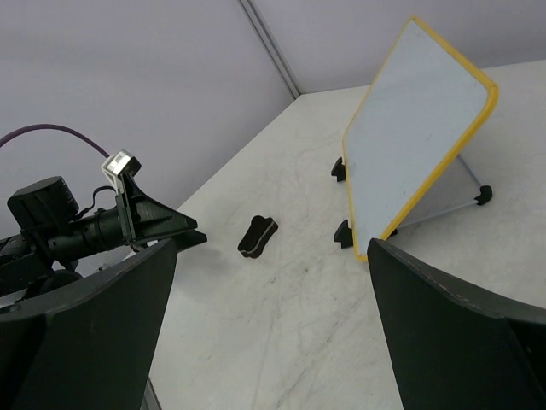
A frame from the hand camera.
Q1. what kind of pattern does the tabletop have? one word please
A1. marbled

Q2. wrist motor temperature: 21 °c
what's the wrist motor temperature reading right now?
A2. the wrist motor is reading 21 °c.

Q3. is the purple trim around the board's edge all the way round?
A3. the trim is yellow, not purple

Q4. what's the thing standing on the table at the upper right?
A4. it's a small whiteboard propped up on a stand.

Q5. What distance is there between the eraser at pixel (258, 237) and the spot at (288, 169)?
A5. 0.201 meters

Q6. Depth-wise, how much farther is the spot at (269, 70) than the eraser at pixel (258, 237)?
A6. 0.429 meters

